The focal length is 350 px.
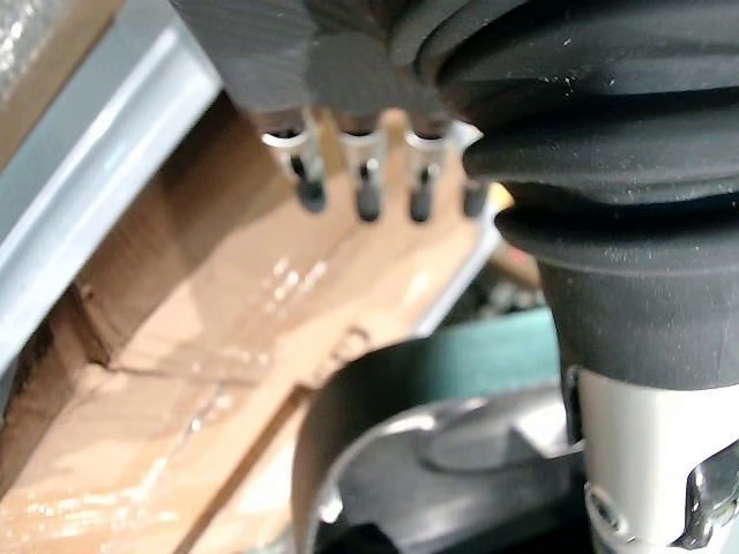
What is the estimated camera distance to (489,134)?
0.06 meters

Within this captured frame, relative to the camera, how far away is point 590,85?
48 mm

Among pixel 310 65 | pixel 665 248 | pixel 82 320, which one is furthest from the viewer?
pixel 82 320

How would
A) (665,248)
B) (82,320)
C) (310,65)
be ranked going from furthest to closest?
(82,320) → (310,65) → (665,248)

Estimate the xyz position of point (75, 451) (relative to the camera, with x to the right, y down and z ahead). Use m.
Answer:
(-0.187, 0.101, 0.213)

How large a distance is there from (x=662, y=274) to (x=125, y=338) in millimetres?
238

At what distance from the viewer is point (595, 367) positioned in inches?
2.72

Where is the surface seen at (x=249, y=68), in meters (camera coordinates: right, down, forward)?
(-0.030, -0.051, 0.081)

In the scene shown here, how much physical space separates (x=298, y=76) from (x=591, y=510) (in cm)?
13.6

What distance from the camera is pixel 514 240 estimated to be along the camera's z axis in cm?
6.8

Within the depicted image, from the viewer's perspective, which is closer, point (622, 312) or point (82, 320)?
point (622, 312)

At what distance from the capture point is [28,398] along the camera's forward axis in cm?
20.0

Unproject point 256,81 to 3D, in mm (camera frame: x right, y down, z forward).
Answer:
(-30, -50, 86)

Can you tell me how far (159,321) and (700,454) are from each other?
23.4cm

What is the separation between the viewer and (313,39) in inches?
2.85

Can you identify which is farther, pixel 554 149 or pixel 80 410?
pixel 80 410

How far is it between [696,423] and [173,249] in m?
0.23

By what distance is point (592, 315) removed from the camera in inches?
2.53

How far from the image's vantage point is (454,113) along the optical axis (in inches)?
2.77

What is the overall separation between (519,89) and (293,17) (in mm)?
46

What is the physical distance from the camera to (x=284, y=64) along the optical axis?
0.08 m

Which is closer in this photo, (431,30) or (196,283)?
(431,30)

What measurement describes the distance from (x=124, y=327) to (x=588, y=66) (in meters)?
0.24
